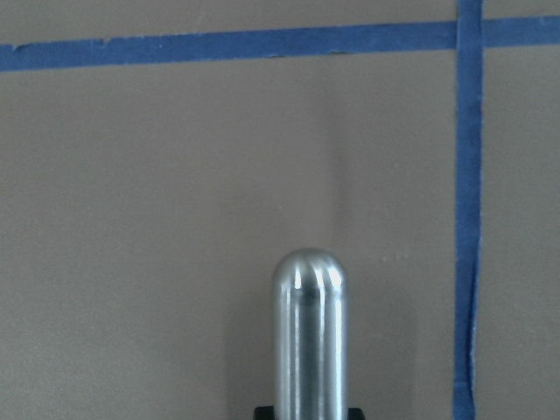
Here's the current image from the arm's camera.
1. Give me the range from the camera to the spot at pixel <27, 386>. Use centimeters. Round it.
approx. 17 cm
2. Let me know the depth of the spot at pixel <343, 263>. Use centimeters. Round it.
approx. 16 cm
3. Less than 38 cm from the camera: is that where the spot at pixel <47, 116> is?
yes
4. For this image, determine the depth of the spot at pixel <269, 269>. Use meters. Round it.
approx. 0.16 m
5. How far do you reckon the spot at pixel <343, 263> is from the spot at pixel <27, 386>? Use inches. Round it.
approx. 6 in
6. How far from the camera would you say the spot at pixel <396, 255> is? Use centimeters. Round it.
approx. 16 cm
